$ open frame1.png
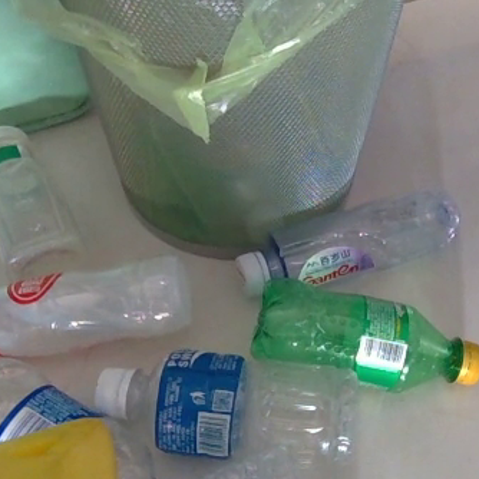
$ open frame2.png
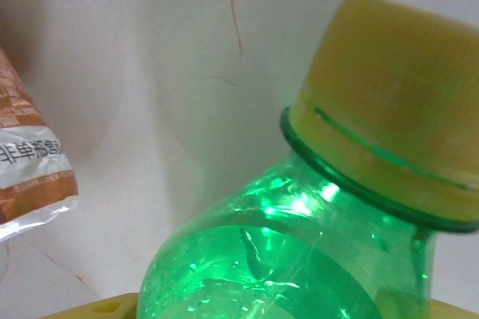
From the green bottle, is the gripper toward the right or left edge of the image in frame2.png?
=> Left.
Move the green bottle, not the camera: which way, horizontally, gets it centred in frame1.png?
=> Left.
